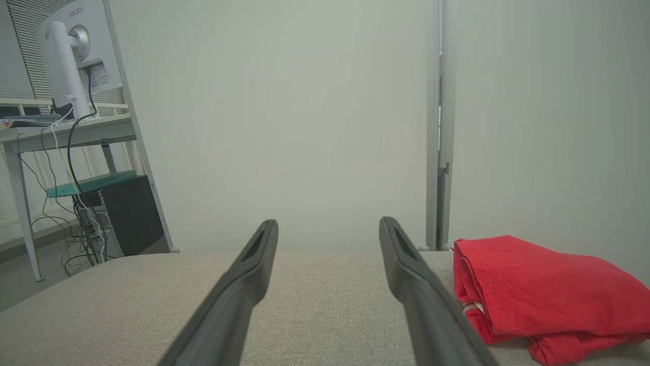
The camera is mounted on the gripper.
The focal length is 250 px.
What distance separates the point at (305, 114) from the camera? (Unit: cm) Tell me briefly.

In camera coordinates, the point at (305, 114) has a depth of 78.5 centimetres.

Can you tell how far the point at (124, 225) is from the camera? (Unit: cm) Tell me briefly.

The point at (124, 225) sits 141.3 centimetres from the camera.

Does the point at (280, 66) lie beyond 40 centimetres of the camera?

Yes

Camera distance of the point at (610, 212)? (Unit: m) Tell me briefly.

The distance between the lens and the point at (610, 212) is 0.671 metres.

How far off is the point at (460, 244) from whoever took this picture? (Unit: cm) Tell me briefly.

From the lens, the point at (460, 244) is about 37.3 centimetres away.

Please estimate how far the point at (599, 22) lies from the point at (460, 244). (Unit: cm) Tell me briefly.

Between the point at (599, 22) and the point at (460, 244), the distance is 70.0 centimetres.

